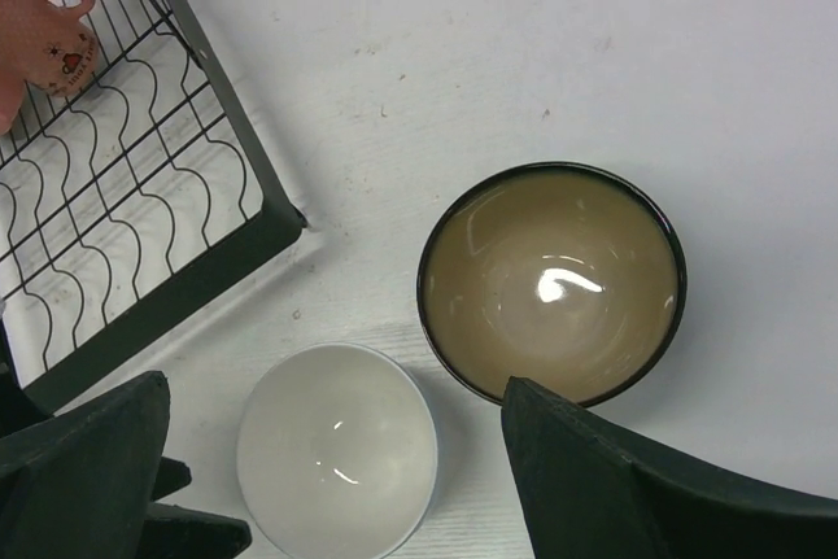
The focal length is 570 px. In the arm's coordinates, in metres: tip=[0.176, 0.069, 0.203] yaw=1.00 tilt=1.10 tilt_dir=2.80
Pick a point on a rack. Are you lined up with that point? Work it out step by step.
Rack: at (188, 295)
Spot straight below the gripper: (478, 396)
Error right in the image ~ -0.179 m
Error up in the image ~ 0.067 m
Image right, in the arm's axes = (cos(yaw), sin(yaw)) = (cos(1.00), sin(1.00)) = (0.540, 0.841)
Image up, in the arm's axes = (-sin(yaw), cos(yaw)) = (-0.841, 0.540)
Move = error right * image right + error up * image up = -0.179 * (0.540, 0.841) + 0.067 * (-0.841, 0.540) = (-0.153, -0.114) m
New position = tip + move = (0.176, 0.069) + (-0.153, -0.114) = (0.023, -0.045) m
Length of the move = sqrt((-0.153)**2 + (-0.114)**2) = 0.191 m
Lined up (within 0.02 m)? 0.191 >= 0.02, so no
